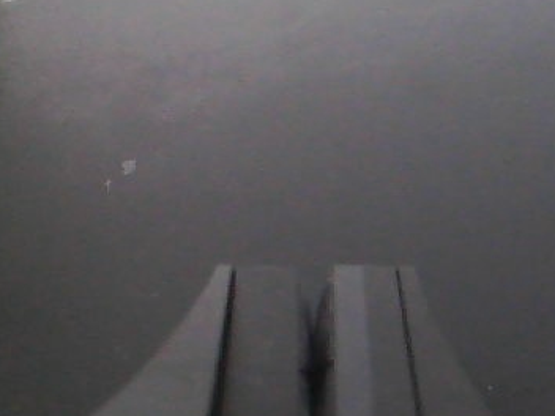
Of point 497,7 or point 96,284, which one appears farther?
point 497,7

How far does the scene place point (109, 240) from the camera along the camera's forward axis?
378mm

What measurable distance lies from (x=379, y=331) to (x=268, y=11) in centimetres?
51.1

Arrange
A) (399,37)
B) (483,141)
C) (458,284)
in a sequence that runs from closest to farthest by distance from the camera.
(458,284)
(483,141)
(399,37)

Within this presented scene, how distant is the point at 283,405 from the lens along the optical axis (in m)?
0.093

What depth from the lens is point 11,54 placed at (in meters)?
0.574

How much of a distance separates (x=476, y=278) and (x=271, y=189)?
0.118 m

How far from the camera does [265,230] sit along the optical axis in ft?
1.206

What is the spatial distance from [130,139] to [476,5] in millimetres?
265

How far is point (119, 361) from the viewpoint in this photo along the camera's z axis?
0.314m

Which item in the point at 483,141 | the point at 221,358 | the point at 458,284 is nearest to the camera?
the point at 221,358

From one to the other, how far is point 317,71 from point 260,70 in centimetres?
3.9

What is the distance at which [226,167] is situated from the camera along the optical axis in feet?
1.364

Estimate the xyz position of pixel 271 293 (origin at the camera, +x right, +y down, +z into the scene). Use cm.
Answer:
(-0.1, 1.2, 11.1)

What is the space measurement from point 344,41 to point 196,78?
0.104 meters

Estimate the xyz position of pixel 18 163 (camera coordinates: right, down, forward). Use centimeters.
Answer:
(-14.5, -2.6, 44.8)

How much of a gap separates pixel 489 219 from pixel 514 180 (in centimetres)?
3.3

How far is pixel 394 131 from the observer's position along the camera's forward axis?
42.2 centimetres

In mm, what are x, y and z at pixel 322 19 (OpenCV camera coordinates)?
(32, -137, 556)

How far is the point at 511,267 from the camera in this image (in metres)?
0.324

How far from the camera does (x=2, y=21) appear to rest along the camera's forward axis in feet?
2.070

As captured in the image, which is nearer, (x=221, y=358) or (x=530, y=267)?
(x=221, y=358)

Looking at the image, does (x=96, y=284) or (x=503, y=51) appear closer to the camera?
(x=96, y=284)
